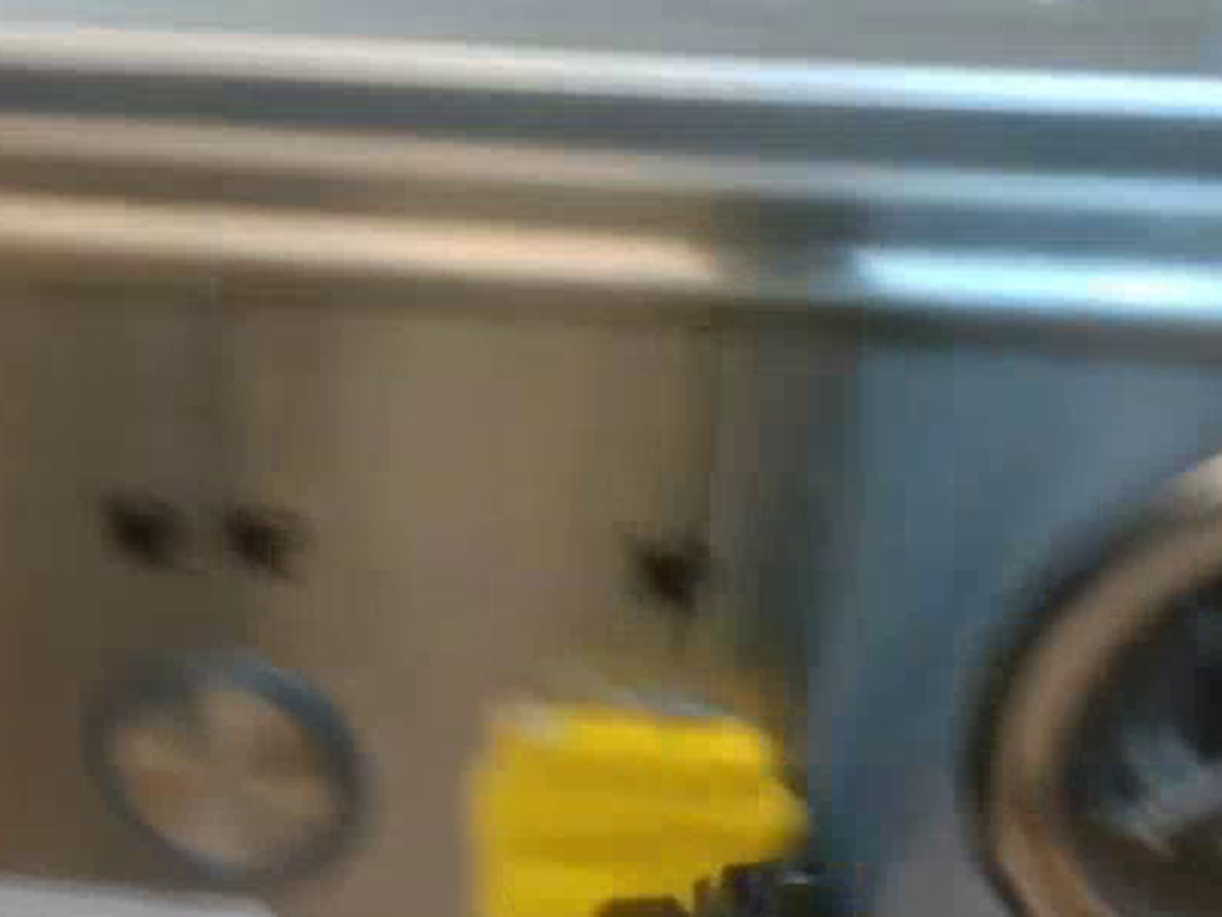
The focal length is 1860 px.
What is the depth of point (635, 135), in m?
0.103
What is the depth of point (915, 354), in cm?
10.6
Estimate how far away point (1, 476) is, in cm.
11.9
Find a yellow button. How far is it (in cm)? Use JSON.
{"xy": [617, 808], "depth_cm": 12.0}
